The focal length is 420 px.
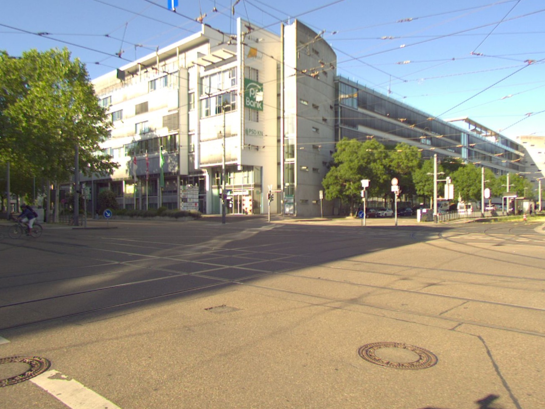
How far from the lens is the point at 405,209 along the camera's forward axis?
233 ft

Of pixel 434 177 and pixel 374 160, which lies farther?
pixel 374 160

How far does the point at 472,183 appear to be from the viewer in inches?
2352

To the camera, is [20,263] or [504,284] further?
[20,263]

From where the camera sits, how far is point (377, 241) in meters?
17.7

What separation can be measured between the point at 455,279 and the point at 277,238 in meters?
11.5

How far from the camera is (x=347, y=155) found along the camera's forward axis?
5357 centimetres

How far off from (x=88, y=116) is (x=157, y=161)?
29.1m

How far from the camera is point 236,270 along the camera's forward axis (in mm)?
9635

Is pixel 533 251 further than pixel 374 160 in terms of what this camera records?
No

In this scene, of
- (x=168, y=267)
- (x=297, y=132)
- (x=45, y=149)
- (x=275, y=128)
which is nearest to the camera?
(x=168, y=267)

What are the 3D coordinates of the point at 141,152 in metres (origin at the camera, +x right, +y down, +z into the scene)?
(-22.26, -8.54, 70.72)

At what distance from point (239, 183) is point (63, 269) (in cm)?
4791

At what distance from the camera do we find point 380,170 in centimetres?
5472

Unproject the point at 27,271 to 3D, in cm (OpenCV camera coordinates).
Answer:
(-560, 149, 947)

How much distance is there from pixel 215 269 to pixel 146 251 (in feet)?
16.9

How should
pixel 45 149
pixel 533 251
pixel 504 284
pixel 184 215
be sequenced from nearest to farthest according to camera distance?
pixel 504 284 → pixel 533 251 → pixel 45 149 → pixel 184 215

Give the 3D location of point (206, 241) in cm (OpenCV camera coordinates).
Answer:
(-285, 157, 1801)

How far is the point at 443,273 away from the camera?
9.34 m

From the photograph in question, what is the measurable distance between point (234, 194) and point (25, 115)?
31755mm

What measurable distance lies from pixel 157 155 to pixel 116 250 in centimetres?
5531

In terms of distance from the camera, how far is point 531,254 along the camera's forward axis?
13.1 m

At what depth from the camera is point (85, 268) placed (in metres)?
9.90
